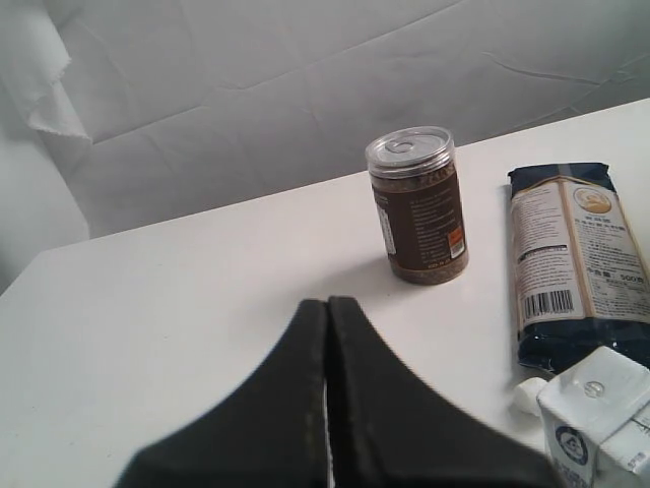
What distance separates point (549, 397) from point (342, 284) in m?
0.25

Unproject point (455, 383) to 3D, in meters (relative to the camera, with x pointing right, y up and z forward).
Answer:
(0.089, -0.109, 0.337)

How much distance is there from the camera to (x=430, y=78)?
2.592 ft

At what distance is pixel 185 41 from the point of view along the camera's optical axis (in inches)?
28.87

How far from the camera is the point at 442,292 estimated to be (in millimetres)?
414

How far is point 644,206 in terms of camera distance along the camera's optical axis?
44.0 centimetres

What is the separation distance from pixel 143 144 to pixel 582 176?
0.65 meters

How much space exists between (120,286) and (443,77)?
1.843 ft

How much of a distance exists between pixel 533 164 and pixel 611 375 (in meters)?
0.37

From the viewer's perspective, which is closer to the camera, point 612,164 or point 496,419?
point 496,419

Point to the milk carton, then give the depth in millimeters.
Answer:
(599, 408), 209 millimeters

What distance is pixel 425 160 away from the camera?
363mm

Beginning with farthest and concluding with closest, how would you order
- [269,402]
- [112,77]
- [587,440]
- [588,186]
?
[112,77], [588,186], [587,440], [269,402]

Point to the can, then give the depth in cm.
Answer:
(418, 203), 37.9 cm

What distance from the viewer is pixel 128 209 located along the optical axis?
2.875ft

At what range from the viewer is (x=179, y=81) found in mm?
765

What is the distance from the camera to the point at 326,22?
0.73 metres

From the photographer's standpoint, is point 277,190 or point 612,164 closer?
point 612,164

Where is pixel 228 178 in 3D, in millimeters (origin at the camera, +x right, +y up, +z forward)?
(-163, 74, 856)
